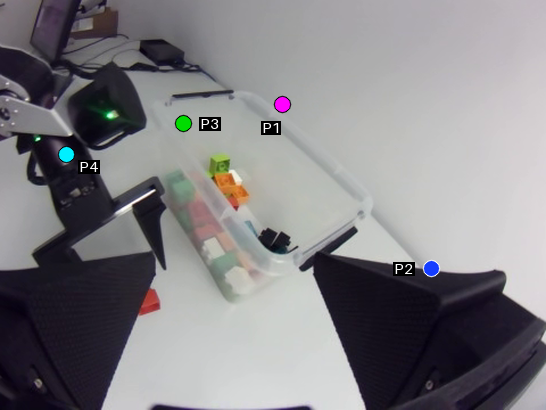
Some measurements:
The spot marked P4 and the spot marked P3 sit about 210 millimetres from each other.
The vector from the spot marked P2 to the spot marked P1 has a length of 587 millimetres.
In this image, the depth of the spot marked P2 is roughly 528 millimetres.
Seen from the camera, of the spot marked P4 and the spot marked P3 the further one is the spot marked P3.
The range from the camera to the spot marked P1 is 695 millimetres.
